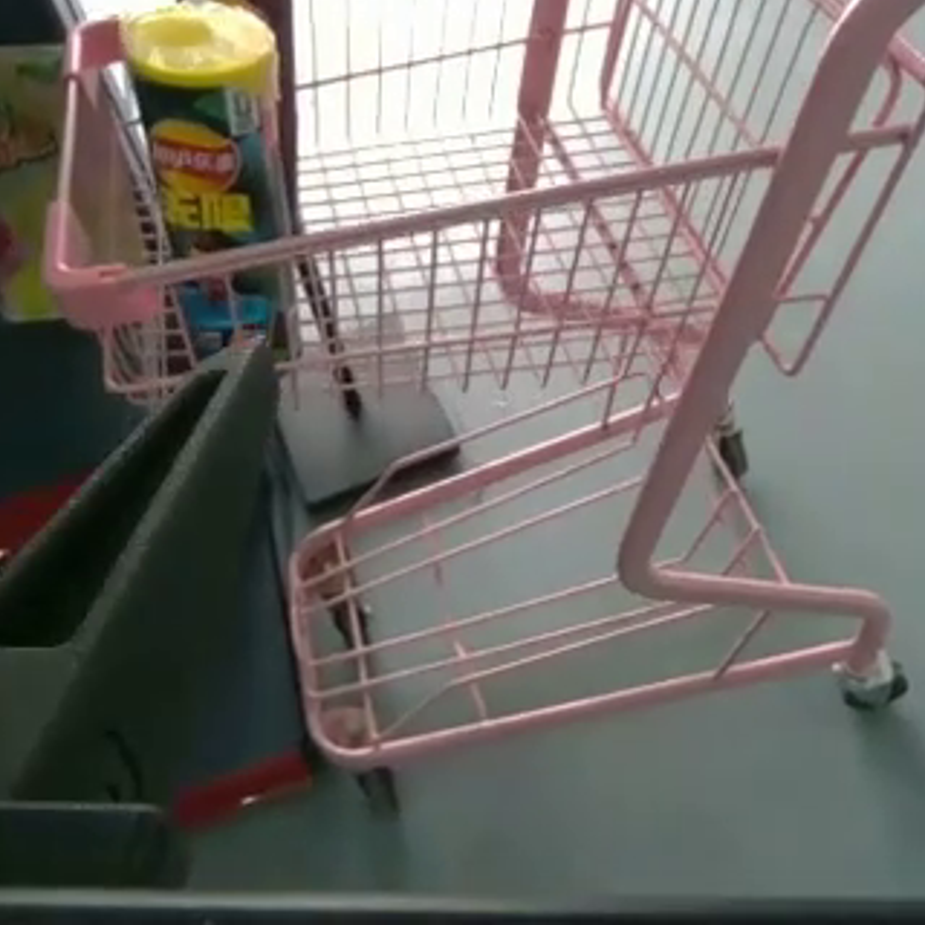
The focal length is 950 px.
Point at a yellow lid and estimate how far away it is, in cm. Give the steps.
Location: (198, 44)
Edges: (124, 38), (275, 45)
Apparent span = √((275 − 124)² + (45 − 38)²) = 151 px
Physical span ≈ 6.7 cm
Distance = focal length × physical span ÷ apparent span = 950 × 6.7 ÷ 151 = 42.2 cm
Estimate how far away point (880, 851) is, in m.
0.989
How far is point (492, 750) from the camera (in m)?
1.051
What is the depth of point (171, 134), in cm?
45.2
